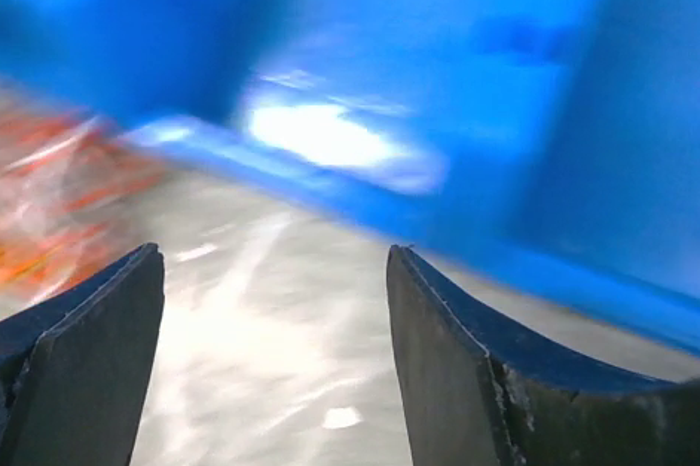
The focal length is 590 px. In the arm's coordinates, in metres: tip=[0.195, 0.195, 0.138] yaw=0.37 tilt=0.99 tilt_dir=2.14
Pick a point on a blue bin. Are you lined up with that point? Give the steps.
Blue bin: pixel (473, 43)
Going straight down, the gripper lands at: (369, 249)
Error right in the image ≈ 0.050 m
Error up in the image ≈ 0.094 m
Image right, in the arm's axes = (cos(yaw), sin(yaw)) = (cos(0.37), sin(0.37)) = (0.932, 0.362)
Image up, in the arm's axes = (-sin(yaw), cos(yaw)) = (-0.362, 0.932)
Move = error right * image right + error up * image up = 0.050 * (0.932, 0.362) + 0.094 * (-0.362, 0.932) = (0.013, 0.106) m
Goal = tip + move = (0.195, 0.195) + (0.013, 0.106) = (0.208, 0.301) m
Length of the move = sqrt(0.013^2 + 0.106^2) = 0.107 m
Lined up (within 0.02 m)? 0.107 >= 0.02, so no
